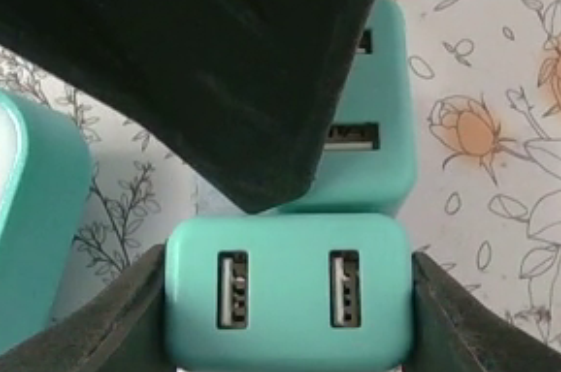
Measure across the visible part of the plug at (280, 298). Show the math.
Physical span ≈ 3.9 cm
Edges: (165, 298), (410, 298)
Span in the image = 410 - 165 = 245 px
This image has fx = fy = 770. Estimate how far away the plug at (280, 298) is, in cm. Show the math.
Depth = focal length × physical span / span in the image = 770 × 3.9 / 245 = 12.3 cm
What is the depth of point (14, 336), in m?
0.164
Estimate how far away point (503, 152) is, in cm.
20.6
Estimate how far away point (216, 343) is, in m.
0.119
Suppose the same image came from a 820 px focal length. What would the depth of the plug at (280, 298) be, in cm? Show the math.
Depth = focal length × physical span / span in the image = 820 × 3.9 / 245 = 13.1 cm
